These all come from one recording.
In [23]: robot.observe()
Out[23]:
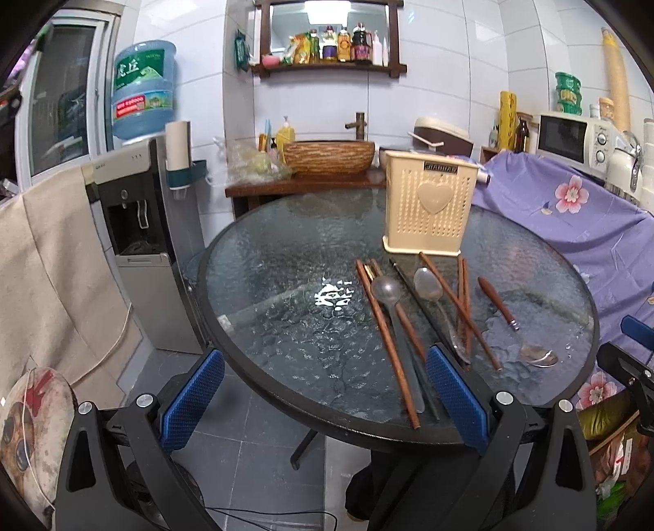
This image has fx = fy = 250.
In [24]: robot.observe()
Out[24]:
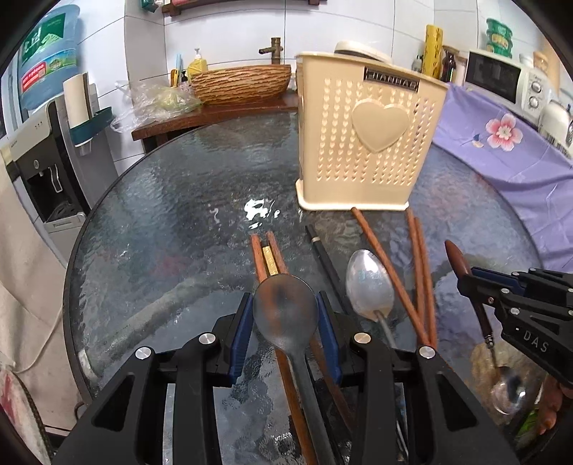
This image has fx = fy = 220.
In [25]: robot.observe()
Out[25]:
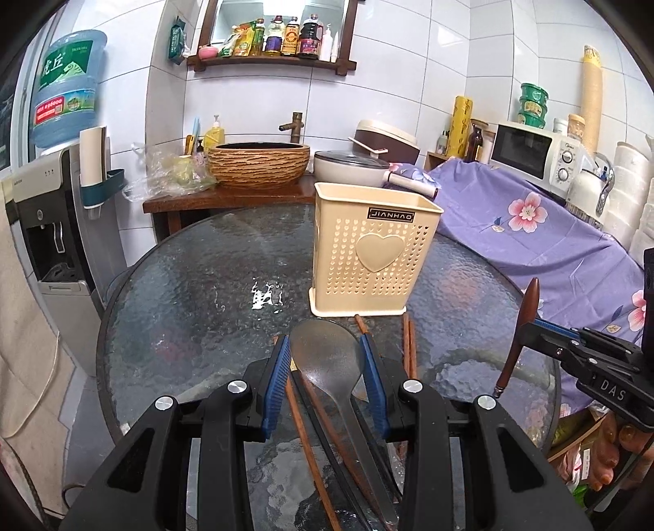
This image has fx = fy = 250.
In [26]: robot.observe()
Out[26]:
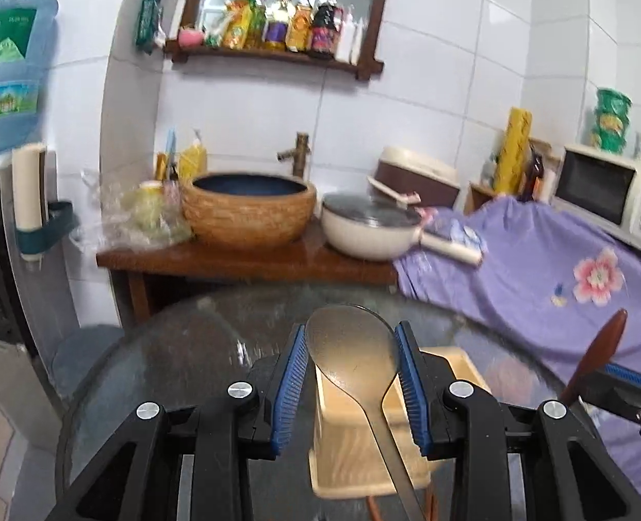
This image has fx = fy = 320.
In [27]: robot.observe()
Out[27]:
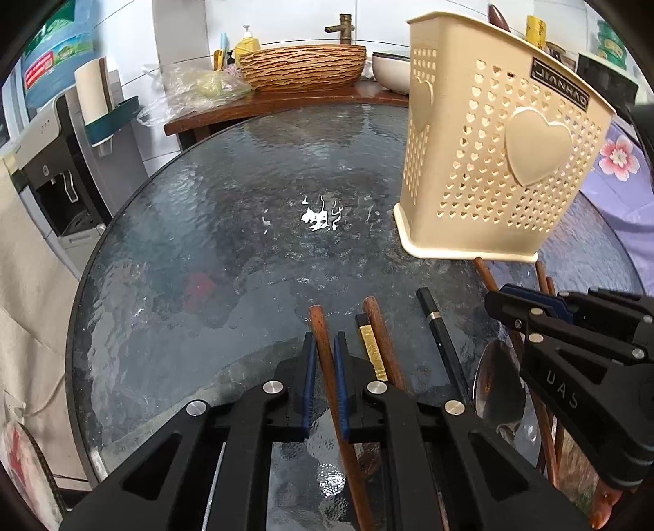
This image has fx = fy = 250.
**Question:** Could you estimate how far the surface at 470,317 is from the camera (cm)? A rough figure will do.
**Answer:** Around 14 centimetres.

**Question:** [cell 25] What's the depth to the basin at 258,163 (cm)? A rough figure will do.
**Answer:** Approximately 71 centimetres.

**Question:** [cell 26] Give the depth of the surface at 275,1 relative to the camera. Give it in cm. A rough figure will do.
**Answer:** Close to 82 centimetres.

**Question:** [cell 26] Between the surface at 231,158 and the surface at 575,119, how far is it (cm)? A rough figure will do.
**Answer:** Around 131 centimetres, point to point.

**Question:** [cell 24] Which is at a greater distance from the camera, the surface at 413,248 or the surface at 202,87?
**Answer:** That's the surface at 202,87.

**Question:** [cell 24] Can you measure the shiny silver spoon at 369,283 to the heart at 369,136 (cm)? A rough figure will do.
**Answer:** ~13 centimetres

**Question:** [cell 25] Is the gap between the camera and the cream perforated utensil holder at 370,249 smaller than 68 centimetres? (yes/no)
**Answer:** Yes.

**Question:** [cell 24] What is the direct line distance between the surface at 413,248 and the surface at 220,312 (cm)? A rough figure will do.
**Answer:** Roughly 18 centimetres.

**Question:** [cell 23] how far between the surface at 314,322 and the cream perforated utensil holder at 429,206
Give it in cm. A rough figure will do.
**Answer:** My estimate is 24 centimetres.

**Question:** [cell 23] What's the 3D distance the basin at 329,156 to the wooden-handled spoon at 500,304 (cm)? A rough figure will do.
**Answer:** I'd say 77 centimetres.

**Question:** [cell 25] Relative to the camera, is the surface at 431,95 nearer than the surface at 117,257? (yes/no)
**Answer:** No.

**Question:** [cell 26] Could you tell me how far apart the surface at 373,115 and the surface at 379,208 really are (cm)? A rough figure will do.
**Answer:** It's about 43 centimetres.

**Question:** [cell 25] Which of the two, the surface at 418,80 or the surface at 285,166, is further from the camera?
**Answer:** The surface at 418,80, by depth.

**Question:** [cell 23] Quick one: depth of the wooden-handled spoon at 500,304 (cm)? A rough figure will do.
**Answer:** 26 centimetres.

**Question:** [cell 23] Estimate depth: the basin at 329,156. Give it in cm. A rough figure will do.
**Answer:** It's about 83 centimetres away.

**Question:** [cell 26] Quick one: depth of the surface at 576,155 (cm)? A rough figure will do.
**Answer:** I'd say 76 centimetres.

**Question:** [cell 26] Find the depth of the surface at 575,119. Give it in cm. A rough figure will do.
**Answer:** Roughly 81 centimetres.

